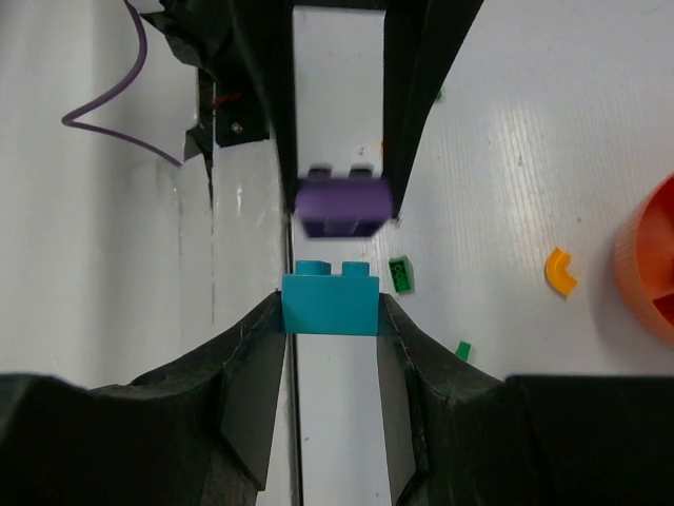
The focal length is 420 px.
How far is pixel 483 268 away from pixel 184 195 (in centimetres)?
36.8

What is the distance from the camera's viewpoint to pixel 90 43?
62.6 centimetres

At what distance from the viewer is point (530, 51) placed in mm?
413

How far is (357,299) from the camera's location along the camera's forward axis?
13.1cm

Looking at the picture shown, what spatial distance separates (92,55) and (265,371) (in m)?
0.705

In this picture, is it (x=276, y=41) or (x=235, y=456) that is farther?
(x=276, y=41)

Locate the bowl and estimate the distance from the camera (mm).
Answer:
(653, 274), 330 mm

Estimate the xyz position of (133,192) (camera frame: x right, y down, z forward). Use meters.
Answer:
(-0.287, -0.079, 0.556)

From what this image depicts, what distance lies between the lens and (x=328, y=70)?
48.6cm

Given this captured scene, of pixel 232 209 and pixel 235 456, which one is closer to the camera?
pixel 235 456

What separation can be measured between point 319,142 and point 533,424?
462 millimetres

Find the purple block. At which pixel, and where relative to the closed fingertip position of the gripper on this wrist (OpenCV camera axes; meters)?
(342, 208), offset (0.004, -0.032, -0.015)

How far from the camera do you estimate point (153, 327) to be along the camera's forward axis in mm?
506

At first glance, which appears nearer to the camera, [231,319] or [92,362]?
[231,319]

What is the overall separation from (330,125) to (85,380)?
17.28 inches

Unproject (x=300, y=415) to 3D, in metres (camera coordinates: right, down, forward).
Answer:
(-0.046, 0.168, 0.420)

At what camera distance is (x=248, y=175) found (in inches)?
19.21

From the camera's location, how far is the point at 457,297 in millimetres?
392

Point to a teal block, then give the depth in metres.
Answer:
(330, 300), 0.131 metres

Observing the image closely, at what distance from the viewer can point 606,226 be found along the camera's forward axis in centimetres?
36.3
